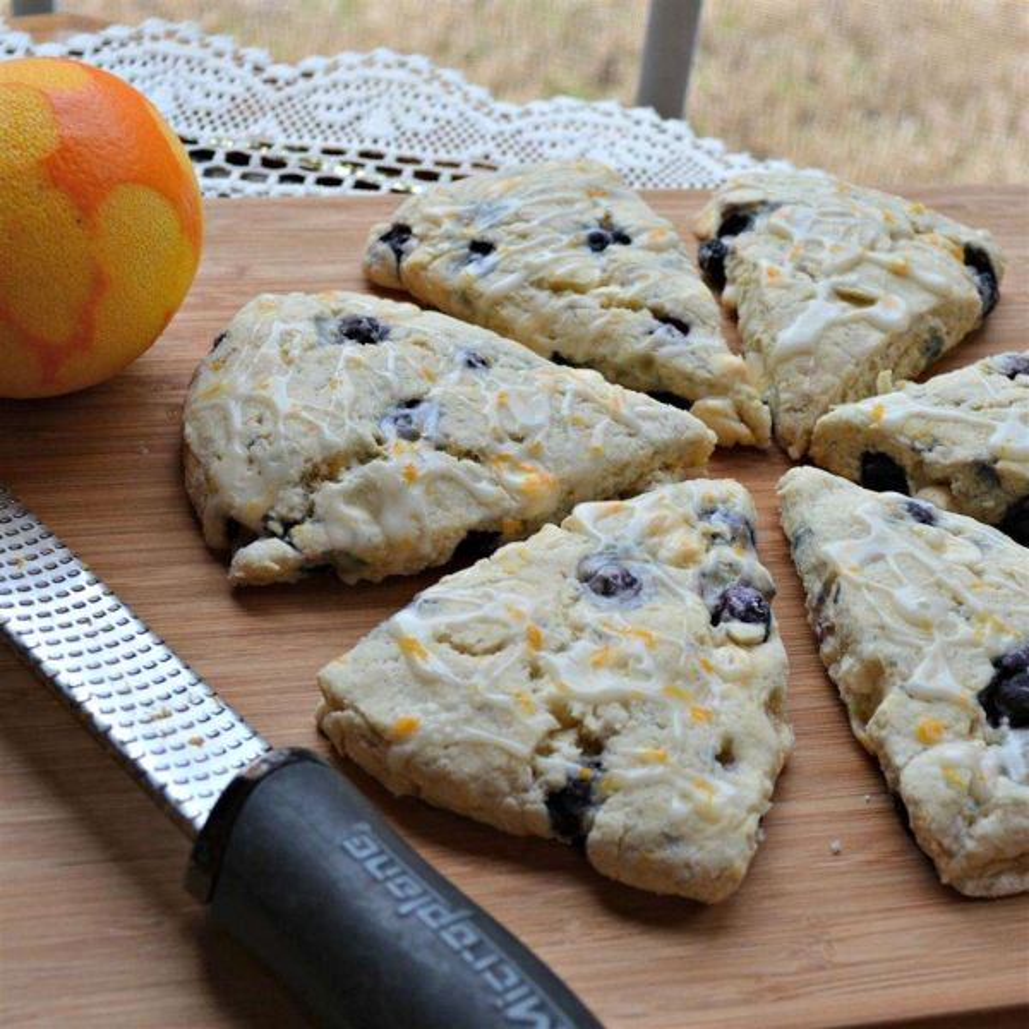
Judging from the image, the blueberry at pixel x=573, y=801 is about 15 mm long.
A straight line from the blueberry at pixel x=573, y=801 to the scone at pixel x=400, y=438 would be 93 mm long.
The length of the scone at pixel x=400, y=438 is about 107 mm.
